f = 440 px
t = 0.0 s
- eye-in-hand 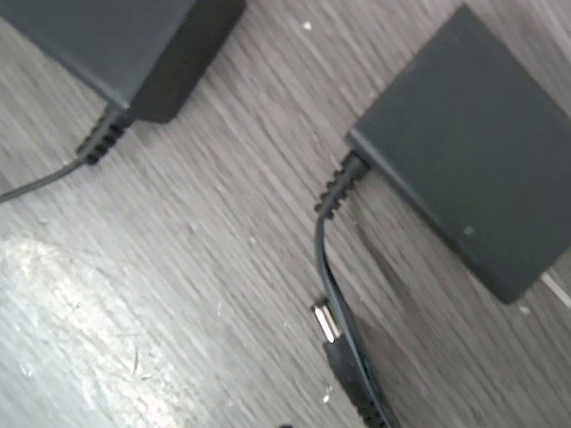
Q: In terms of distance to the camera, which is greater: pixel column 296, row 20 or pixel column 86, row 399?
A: pixel column 86, row 399
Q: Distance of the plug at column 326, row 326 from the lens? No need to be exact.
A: 0.12 metres
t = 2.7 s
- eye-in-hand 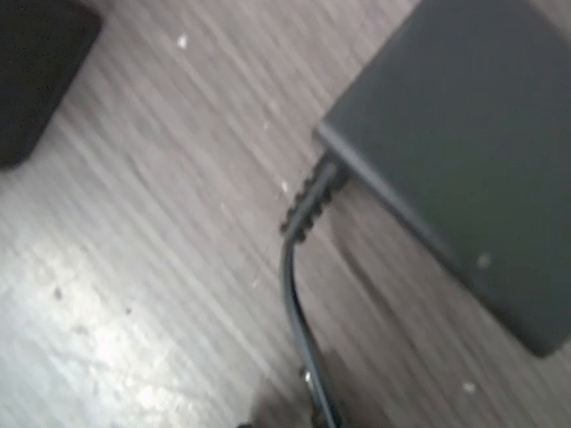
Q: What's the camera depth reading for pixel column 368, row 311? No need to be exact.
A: 0.09 metres
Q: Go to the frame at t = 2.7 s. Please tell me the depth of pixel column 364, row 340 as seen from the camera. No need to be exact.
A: 0.09 metres
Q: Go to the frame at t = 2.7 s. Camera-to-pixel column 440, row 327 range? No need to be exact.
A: 0.09 metres
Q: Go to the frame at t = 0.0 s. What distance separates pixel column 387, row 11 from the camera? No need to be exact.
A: 0.11 metres
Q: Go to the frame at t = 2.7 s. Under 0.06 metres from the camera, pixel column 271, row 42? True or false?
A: false
